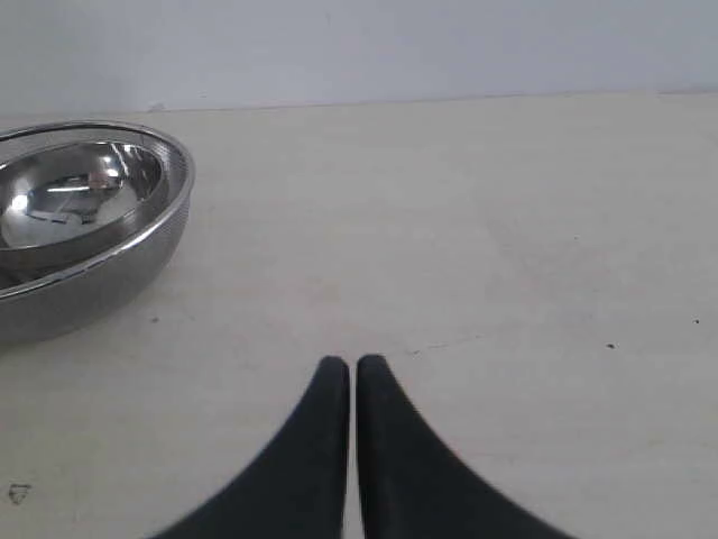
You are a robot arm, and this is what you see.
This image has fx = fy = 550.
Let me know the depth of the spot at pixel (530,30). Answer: 61.1 centimetres.
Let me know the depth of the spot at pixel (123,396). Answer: 32.2 centimetres.
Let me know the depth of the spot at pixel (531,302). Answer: 37.4 centimetres.
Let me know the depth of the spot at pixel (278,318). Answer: 36.9 centimetres.
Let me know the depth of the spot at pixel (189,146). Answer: 58.6 centimetres.
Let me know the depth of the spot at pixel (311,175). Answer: 52.8 centimetres.
